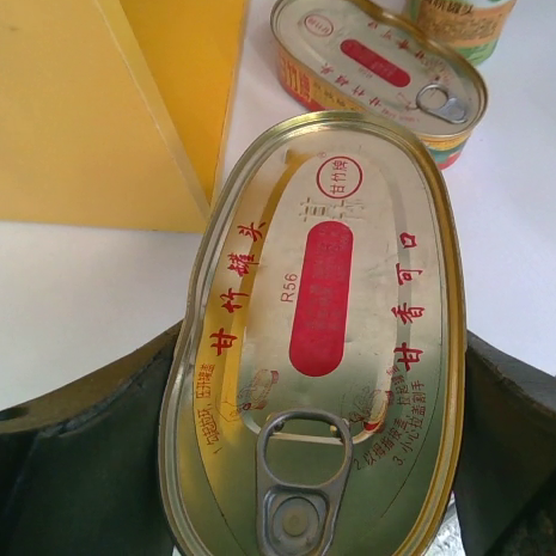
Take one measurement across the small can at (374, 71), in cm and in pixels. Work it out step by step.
Actual size ≈ 14.2 cm
Edge pixels: (271, 20), (476, 123)
Apparent size = √((476 - 271)² + (123 - 20)²) = 229 px
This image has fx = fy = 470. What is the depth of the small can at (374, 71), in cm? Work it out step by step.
Depth = focal length × actual size / apparent size = 470 × 14.2 / 229 = 29.1 cm
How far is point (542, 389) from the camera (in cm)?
8.6
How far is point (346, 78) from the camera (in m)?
0.28
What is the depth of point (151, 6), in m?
0.33
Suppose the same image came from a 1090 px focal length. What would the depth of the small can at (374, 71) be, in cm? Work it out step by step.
Depth = focal length × actual size / apparent size = 1090 × 14.2 / 229 = 67.6 cm
